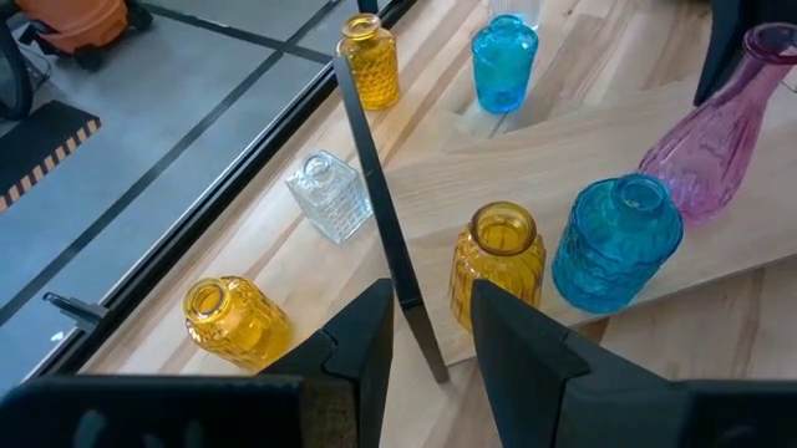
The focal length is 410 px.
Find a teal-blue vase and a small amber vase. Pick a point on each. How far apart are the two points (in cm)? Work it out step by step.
Teal-blue vase: at (624, 230), depth ≈ 23.0 cm
Small amber vase: at (499, 253), depth ≈ 21.8 cm
Offset in the image plane ≈ 7.6 cm
Depth offset = 23.0 − 21.8 = 1.2 cm
Total distance = √(offset in the image plane² + depth offset²) = √(7.6² + 1.2²) = 7.7 cm
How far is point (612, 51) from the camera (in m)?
0.510
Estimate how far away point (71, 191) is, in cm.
178.3
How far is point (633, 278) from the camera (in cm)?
24.9
